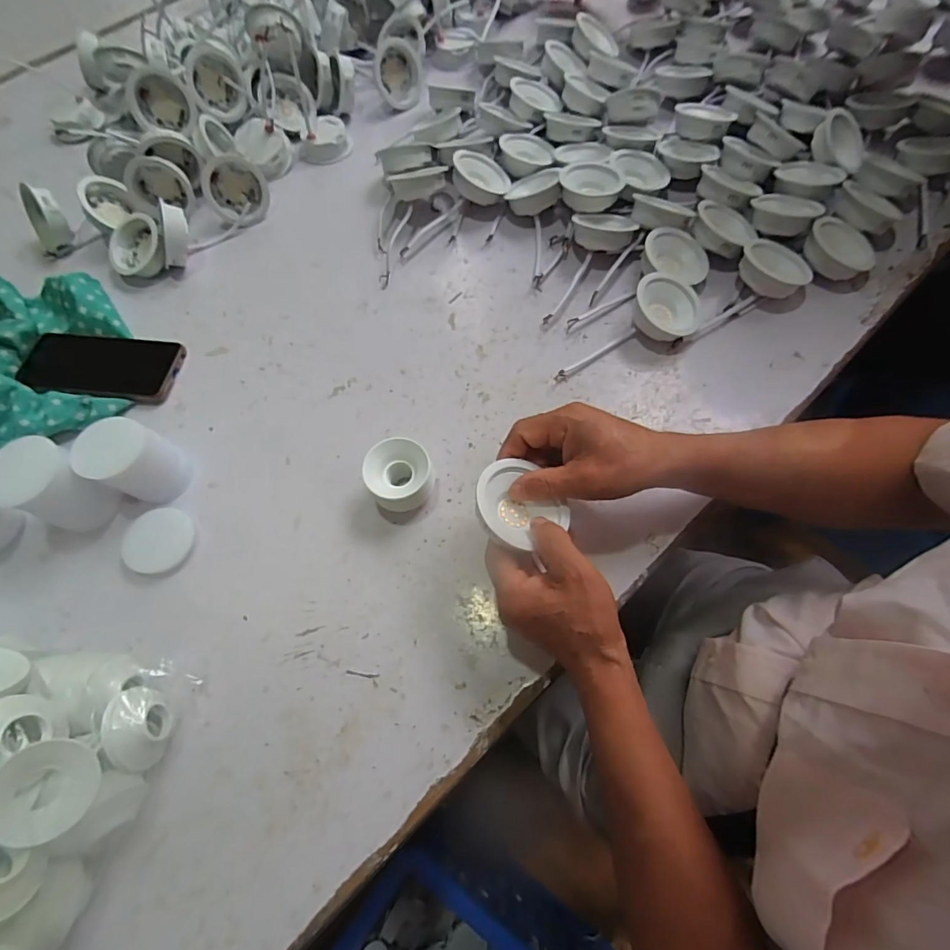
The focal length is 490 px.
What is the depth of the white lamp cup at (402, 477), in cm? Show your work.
Edges: (397, 437), (397, 516)
Actual size across the line of sight ≈ 6.9 cm
Apparent size = 516 − 437 = 79 px
Depth = focal length × actual size / apparent size = 490 × 6.9 / 79 = 42.8 cm
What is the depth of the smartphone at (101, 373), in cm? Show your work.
Edges: (24, 360), (177, 376)
Actual size across the line of sight ≈ 16.4 cm
Apparent size = √((177 − 24)² + (376 − 360)²) = 154 px
Depth = focal length × actual size / apparent size = 490 × 16.4 / 154 = 52.2 cm
